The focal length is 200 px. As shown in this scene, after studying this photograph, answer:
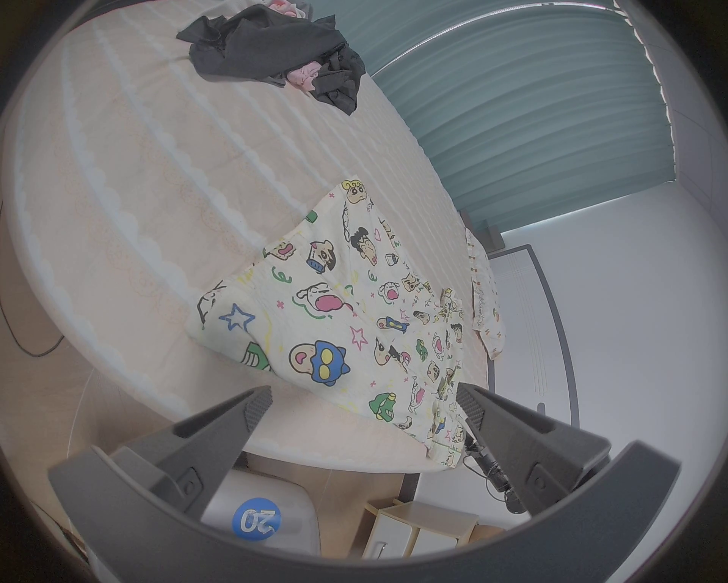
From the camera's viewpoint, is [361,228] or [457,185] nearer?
[361,228]

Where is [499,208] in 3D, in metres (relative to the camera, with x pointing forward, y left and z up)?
(1.433, -1.210, 0.734)

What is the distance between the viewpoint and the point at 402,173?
557 millimetres

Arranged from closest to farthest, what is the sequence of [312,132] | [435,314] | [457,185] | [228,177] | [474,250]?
1. [228,177]
2. [312,132]
3. [435,314]
4. [474,250]
5. [457,185]

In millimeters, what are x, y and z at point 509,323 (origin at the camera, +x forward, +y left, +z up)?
(1043, -916, -196)

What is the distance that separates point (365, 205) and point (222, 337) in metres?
0.278

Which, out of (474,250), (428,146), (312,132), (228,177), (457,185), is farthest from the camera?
(457,185)

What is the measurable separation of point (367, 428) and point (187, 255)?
0.266 metres

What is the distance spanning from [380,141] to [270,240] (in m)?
0.528

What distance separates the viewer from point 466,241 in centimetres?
111.4

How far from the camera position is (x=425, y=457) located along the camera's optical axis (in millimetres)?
308

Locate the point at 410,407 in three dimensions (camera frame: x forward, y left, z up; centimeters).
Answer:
(28.4, -7.7, -18.5)

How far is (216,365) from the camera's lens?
0.124 metres

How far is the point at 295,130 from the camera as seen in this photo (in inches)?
9.66

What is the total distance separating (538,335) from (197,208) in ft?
4.675

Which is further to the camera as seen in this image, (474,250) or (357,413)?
(474,250)

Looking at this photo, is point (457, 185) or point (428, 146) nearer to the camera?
point (428, 146)

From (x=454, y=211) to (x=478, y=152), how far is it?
58.3cm

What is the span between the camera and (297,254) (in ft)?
0.617

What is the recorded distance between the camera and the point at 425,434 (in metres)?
0.309

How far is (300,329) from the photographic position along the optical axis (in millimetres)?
174

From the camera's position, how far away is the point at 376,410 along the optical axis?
0.229 metres

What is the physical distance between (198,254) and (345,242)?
0.168m
